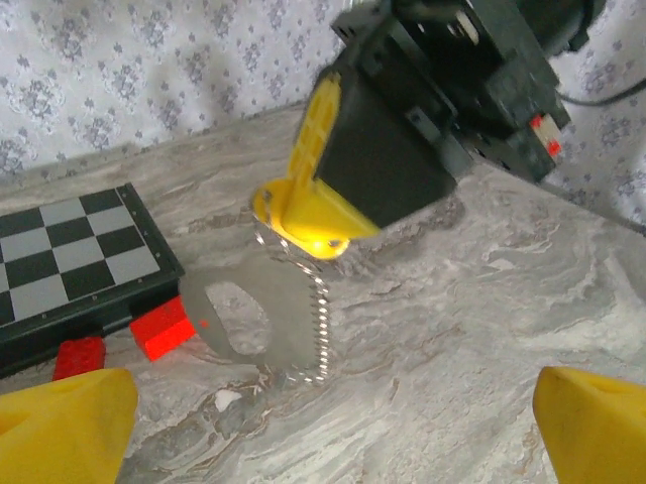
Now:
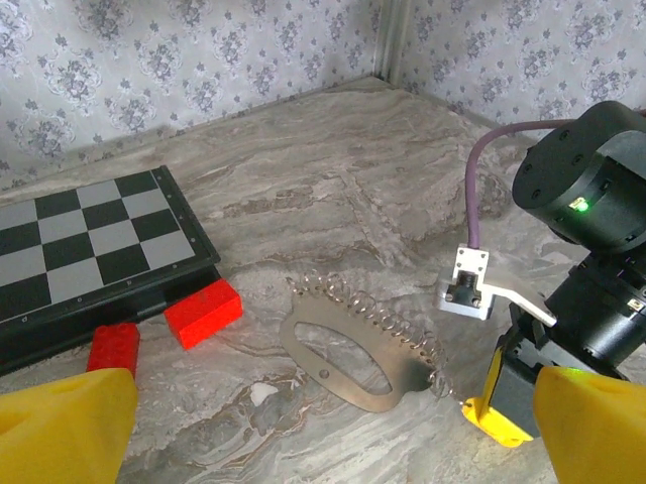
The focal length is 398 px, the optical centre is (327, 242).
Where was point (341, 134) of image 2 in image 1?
hidden
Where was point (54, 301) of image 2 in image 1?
[17, 318]
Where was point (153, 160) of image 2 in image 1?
[118, 178]
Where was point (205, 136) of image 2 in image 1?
[170, 153]
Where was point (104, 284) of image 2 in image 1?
[69, 300]
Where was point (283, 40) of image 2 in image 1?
[246, 61]
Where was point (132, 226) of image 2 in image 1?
[97, 243]
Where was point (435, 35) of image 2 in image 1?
hidden
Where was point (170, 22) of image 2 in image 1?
[133, 44]
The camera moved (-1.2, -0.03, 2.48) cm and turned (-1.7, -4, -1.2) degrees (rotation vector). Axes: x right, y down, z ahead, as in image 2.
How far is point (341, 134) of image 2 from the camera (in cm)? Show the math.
In image 1: hidden, so can't triangulate
Depth ≈ 63.9 cm
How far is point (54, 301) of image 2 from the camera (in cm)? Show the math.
In image 1: (17, 318)
Lens distortion: small
Corrected for the turn = (17, 318) rotated by (1.7, 4, 1.2) degrees = (59, 297)
Disparity in x = 59 - 54 = 5 px, too small to triangulate
Depth ≈ 32.3 cm
